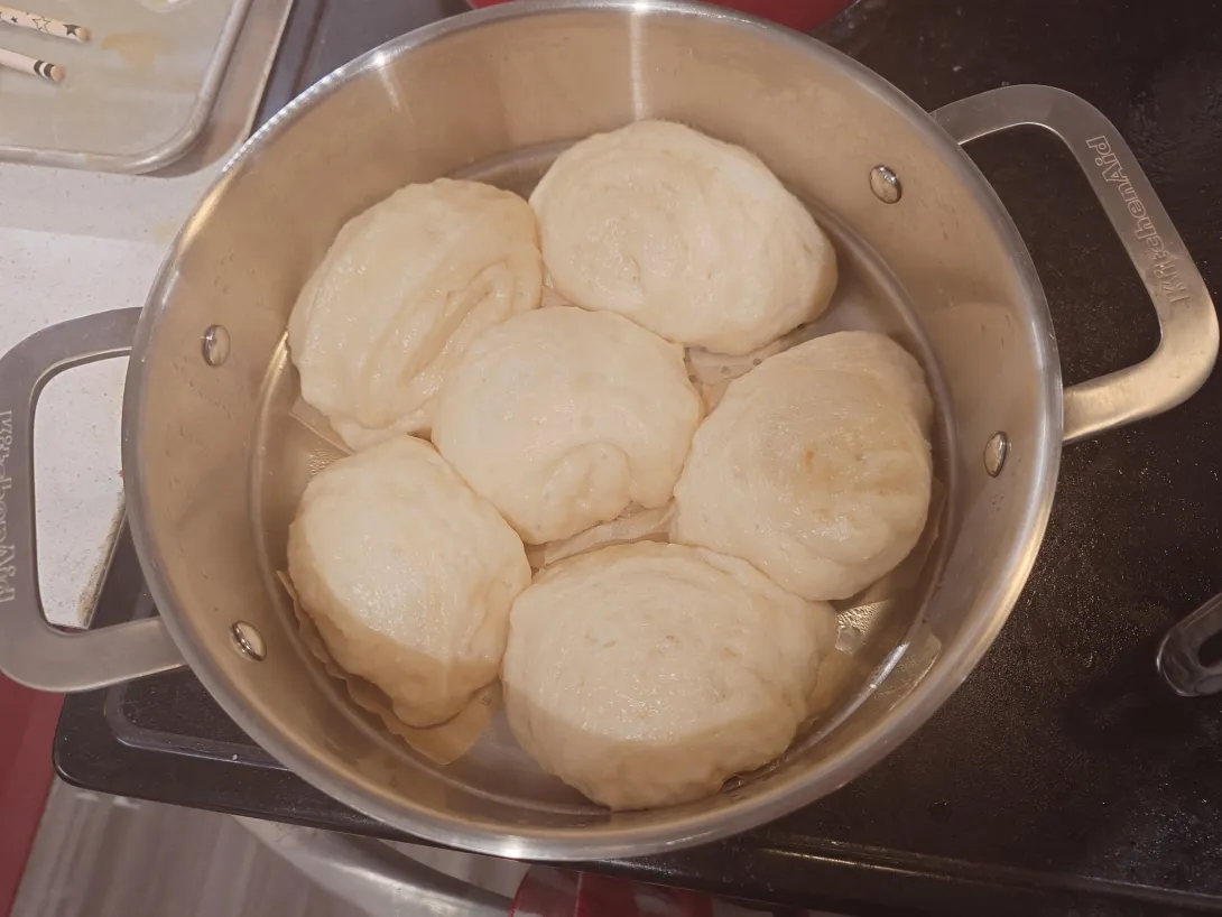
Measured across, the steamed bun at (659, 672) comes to 97 millimeters.
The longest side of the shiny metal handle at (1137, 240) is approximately 103 millimeters.
